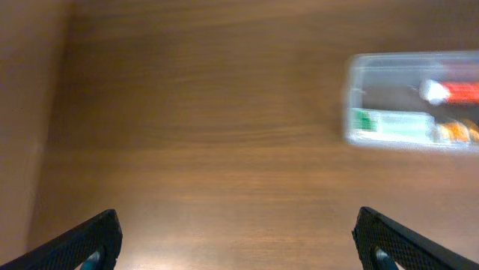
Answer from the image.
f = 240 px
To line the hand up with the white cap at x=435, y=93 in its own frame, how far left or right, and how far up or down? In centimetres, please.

Right 31.7 centimetres, down 3.9 centimetres

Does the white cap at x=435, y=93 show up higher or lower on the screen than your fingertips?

Higher

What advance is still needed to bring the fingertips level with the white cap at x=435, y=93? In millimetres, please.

312 millimetres

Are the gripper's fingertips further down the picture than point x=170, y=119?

Yes

